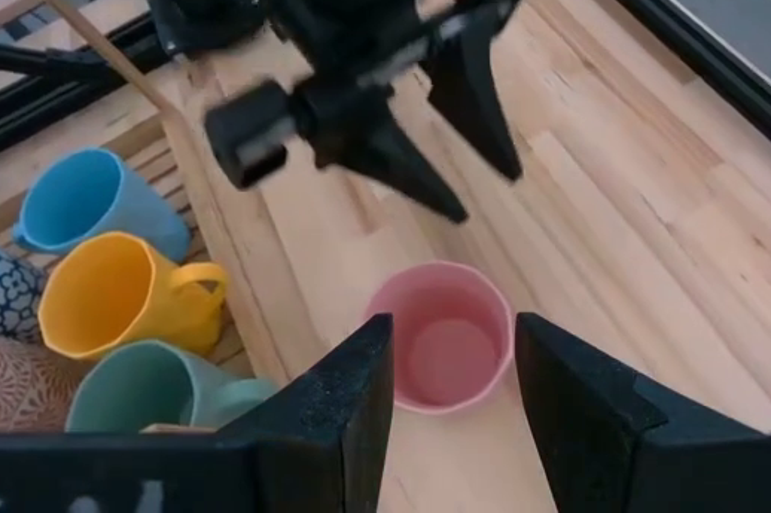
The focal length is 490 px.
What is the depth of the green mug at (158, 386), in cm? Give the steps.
Actual size: about 11.9 cm
Edge pixels: (81, 386), (274, 386)
Size in the image = 274 - 81 = 193 px
Depth = focal length * actual size / size in the image = 490 * 11.9 / 193 = 30.2 cm
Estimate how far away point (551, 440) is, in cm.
8.6
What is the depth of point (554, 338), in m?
0.092
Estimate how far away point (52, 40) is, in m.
0.623
